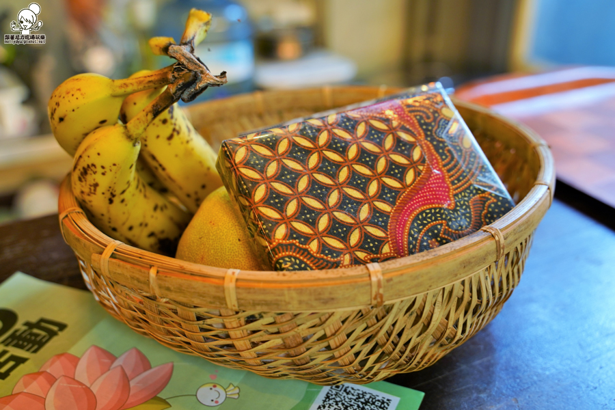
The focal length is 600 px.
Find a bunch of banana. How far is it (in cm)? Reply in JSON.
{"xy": [122, 145], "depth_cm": 39.1}
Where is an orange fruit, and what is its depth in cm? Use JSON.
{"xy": [219, 236], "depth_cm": 39.0}
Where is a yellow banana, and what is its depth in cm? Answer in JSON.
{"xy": [126, 186], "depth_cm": 41.7}
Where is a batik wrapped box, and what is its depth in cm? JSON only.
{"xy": [363, 182], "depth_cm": 38.8}
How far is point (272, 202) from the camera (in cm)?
36.7
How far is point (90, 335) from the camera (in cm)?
42.4
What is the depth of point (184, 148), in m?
0.453
